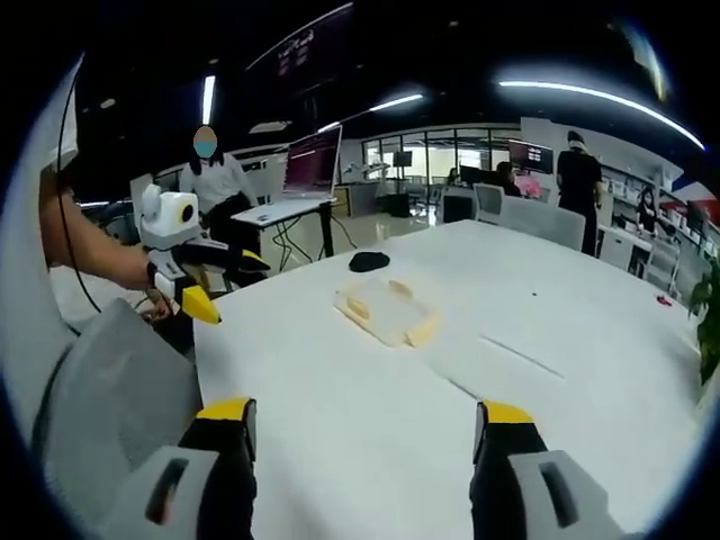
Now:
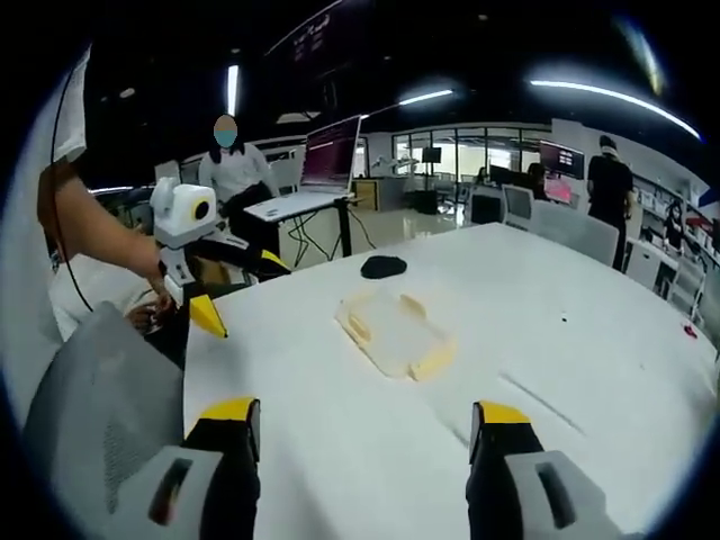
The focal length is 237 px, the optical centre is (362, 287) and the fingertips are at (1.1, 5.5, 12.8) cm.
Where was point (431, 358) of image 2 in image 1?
[422, 329]
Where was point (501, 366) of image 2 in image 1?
[483, 331]
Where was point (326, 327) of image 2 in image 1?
[325, 314]
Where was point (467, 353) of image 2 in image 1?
[452, 323]
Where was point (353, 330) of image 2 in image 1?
[353, 312]
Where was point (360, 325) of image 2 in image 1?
[360, 307]
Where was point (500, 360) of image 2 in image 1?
[482, 326]
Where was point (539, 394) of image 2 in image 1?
[518, 349]
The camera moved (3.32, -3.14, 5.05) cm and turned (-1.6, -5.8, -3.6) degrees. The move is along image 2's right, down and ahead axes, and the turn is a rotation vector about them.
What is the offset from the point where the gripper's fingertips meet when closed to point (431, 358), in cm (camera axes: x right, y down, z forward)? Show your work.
Same point in image 1: (422, 329)
Lens distortion: too large to triangulate
Estimated depth ~ 28.5 cm
Right of the camera ~ 9.0 cm
Down from the camera ~ 9.2 cm
From the fingertips = (right, down, depth) - fingertips = (9.0, 9.2, 28.5) - (1.1, 5.5, 12.8) = (7.9, 3.7, 15.7) cm
Is that point where the fingertips would close? no
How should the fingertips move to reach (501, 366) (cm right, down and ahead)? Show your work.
Same point in image 1: (483, 331)
Lens distortion: too large to triangulate
Estimated depth ~ 25.8 cm
Right of the camera ~ 18.1 cm
Down from the camera ~ 10.3 cm
From the fingertips = (right, down, depth) - fingertips = (18.1, 10.3, 25.8) - (1.1, 5.5, 12.8) = (17.0, 4.8, 13.0) cm
Is that point where the fingertips would close? no
